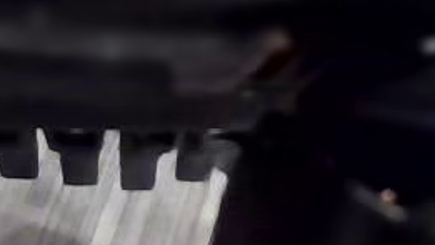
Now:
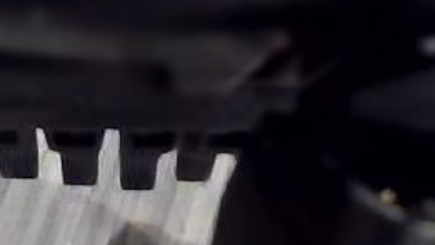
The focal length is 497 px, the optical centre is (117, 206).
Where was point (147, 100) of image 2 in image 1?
on the gripper
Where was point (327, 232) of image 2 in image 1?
on the gripper
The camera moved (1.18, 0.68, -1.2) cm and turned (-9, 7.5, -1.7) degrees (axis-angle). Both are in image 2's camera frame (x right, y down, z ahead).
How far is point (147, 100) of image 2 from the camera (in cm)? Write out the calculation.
In image 1: it moves with the camera, so can't triangulate
Depth by eye ≈ 6.8 cm
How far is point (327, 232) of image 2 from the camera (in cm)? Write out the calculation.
In image 1: it moves with the camera, so can't triangulate
Depth by eye ≈ 4.8 cm
